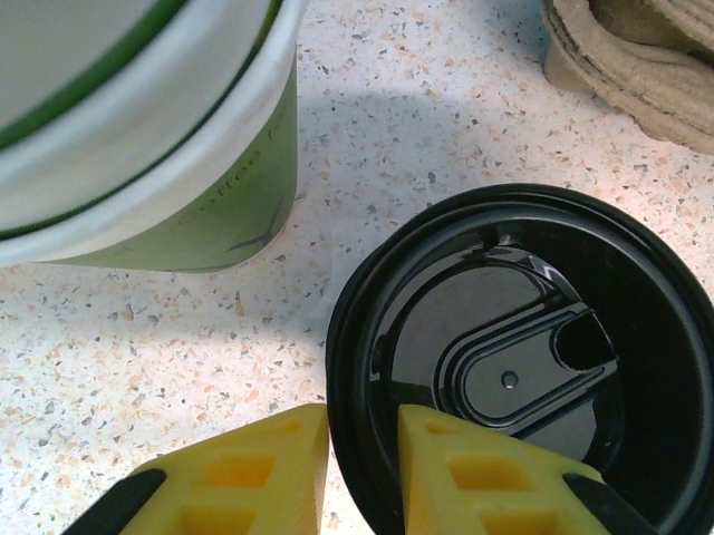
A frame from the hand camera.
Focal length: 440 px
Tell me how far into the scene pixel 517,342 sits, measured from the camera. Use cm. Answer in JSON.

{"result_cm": 11.7}

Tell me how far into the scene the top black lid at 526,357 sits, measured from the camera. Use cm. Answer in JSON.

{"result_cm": 11.7}

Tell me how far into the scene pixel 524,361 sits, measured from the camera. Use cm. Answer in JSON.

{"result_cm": 11.7}

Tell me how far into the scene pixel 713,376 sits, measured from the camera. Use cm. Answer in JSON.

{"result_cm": 9.6}

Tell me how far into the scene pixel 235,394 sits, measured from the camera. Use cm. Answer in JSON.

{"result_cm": 15.6}

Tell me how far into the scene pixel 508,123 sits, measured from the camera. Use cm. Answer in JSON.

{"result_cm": 17.5}

